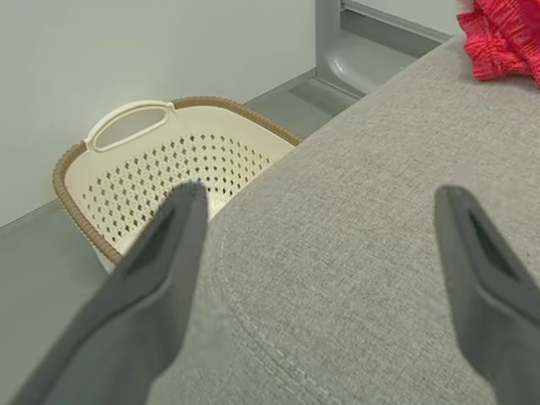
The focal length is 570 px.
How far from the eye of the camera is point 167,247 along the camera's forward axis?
0.088m

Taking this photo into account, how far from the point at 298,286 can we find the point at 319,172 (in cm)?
7.1

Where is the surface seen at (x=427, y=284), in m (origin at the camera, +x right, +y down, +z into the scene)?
(0.065, 0.033, 0.229)

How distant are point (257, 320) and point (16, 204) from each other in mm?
496

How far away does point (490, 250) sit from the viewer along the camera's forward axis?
8.8 cm

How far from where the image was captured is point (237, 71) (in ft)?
2.575

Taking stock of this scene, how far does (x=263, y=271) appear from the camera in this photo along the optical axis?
0.257 metres

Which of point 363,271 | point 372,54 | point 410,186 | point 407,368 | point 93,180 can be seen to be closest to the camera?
point 407,368

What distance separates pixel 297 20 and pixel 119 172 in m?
0.338

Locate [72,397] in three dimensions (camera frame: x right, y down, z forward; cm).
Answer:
(-2.2, 2.2, 6.7)

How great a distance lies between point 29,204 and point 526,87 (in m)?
0.550

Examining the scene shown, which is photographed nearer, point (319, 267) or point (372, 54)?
point (319, 267)

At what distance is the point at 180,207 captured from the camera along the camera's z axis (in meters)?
0.096

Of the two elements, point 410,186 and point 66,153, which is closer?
point 410,186

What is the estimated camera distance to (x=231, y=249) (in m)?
0.274

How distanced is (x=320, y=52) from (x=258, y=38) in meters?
0.130

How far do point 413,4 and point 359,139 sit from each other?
2.602 ft

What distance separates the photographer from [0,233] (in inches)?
25.97

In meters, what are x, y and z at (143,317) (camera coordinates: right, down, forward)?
(-0.016, 0.015, 0.077)

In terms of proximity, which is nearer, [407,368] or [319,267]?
[407,368]

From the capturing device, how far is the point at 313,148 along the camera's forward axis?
32.0 centimetres

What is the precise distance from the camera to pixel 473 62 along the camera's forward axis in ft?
1.083

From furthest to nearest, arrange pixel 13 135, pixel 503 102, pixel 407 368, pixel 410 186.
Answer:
1. pixel 13 135
2. pixel 503 102
3. pixel 410 186
4. pixel 407 368
